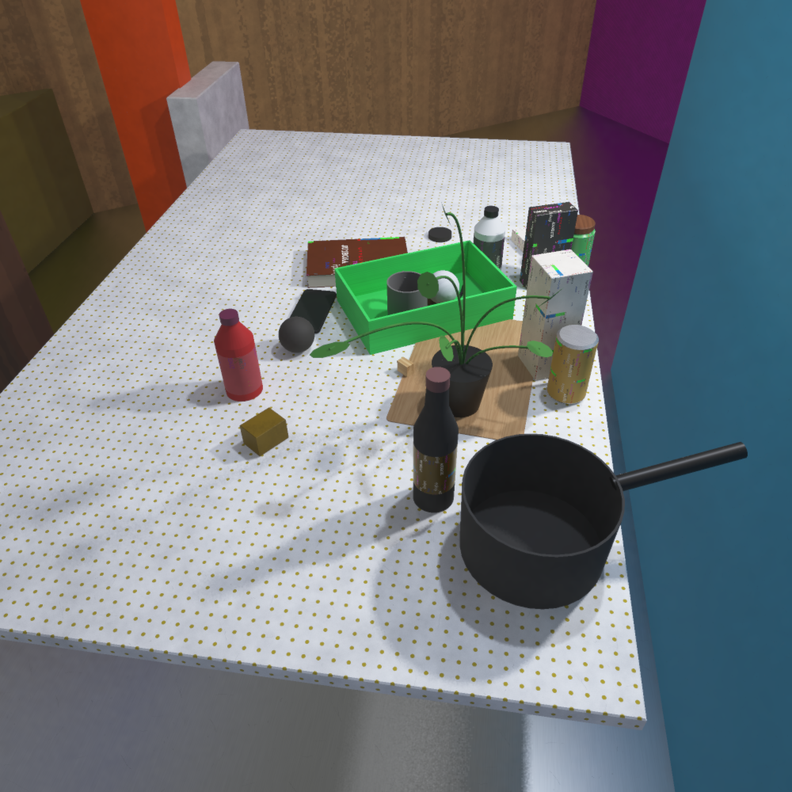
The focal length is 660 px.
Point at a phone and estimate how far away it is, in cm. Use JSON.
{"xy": [314, 306], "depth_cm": 133.2}
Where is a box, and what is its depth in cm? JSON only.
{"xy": [547, 232], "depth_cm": 130.3}
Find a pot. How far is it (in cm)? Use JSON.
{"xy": [551, 515], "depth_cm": 93.4}
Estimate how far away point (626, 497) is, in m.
2.072
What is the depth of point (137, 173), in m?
2.573
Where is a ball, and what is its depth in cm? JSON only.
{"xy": [296, 334], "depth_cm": 118.5}
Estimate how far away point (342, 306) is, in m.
1.332
